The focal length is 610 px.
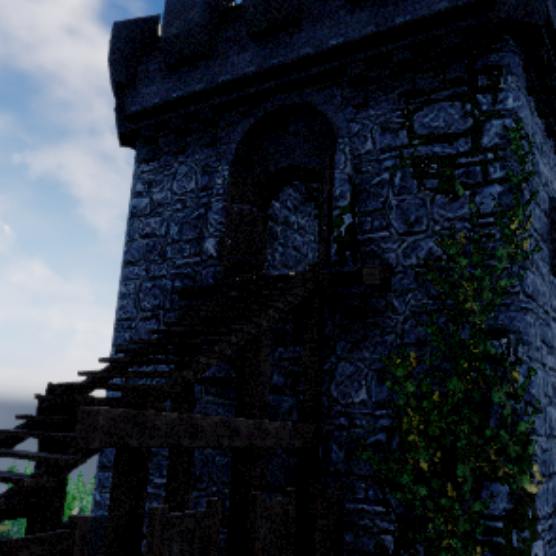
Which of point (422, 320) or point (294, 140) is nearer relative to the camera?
point (422, 320)

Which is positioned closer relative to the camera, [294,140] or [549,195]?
[549,195]

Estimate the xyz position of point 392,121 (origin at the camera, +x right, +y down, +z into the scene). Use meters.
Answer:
(2.28, -3.13, 12.04)

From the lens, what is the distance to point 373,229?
11714 millimetres

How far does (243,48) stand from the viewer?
1422 centimetres

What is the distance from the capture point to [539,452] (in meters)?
9.76

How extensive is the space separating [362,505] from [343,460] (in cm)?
83

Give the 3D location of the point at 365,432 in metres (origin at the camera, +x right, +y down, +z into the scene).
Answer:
(1.58, 2.75, 10.85)

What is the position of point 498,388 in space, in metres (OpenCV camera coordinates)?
(3.55, 1.77, 9.73)

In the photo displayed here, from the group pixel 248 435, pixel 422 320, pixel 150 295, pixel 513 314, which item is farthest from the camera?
pixel 150 295

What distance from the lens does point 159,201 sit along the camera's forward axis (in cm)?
1529

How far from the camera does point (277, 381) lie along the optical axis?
12.1 metres

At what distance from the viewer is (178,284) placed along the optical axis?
14.3 meters

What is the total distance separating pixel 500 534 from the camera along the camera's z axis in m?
9.27

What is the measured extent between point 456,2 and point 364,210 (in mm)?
4192

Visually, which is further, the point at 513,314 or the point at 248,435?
the point at 513,314

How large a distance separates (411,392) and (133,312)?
747 cm

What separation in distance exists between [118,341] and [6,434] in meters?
7.96

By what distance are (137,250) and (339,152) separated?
5.96 metres

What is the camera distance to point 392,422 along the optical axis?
34.8ft

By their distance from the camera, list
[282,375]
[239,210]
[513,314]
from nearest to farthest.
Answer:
[513,314] < [282,375] < [239,210]

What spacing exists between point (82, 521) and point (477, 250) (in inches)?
306

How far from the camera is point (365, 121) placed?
1240 cm
